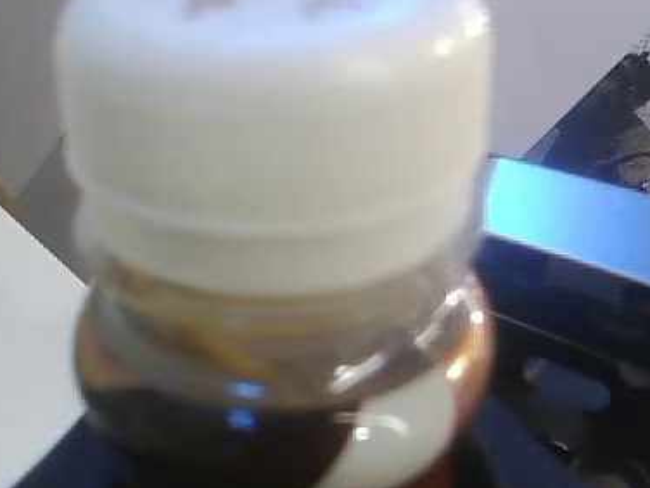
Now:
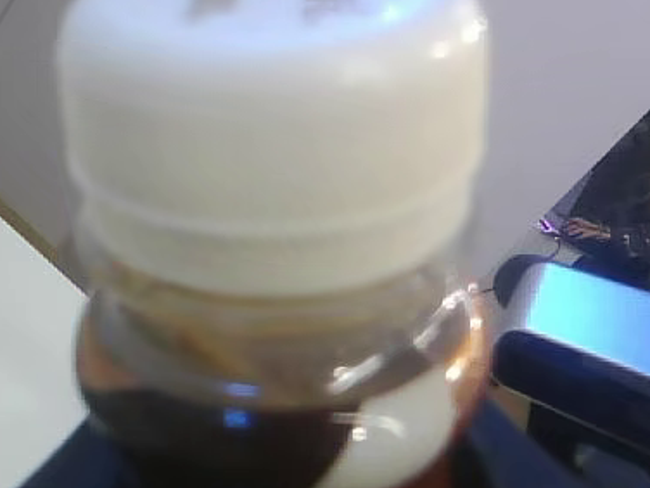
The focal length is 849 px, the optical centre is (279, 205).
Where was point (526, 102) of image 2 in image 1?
[493, 53]
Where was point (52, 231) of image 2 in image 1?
[10, 180]
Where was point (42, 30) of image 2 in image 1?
out of view
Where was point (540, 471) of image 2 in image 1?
on the gripper
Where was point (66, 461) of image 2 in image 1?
on the gripper
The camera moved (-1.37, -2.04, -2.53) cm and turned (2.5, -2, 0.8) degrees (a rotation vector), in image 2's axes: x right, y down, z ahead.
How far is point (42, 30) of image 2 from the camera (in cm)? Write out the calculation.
Match in image 1: out of view, so can't triangulate
Depth ~ 170.8 cm
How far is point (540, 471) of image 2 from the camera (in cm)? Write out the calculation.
Match in image 1: it moves with the camera, so can't triangulate
Depth ~ 9.0 cm
